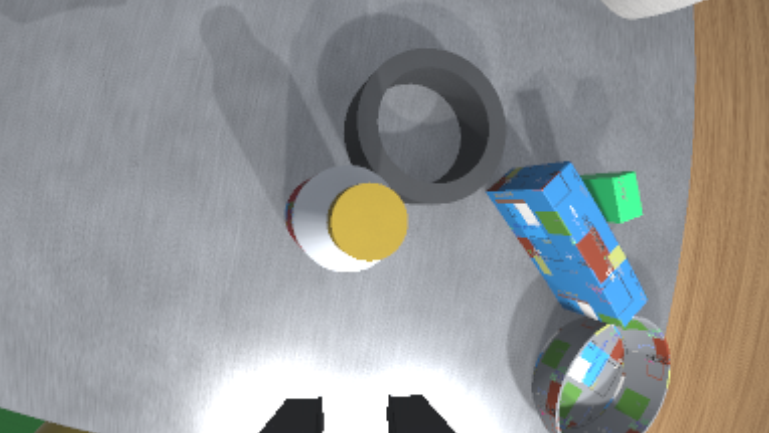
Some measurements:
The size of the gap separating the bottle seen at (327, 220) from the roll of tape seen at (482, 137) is 0.012 m.
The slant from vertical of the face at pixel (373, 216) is 90 deg.
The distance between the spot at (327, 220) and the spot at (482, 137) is 0.169 m.
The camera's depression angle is 75 deg.
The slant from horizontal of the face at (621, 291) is 0 deg.
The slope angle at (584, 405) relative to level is 0 deg.
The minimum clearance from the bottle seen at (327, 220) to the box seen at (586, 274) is 0.101 m.
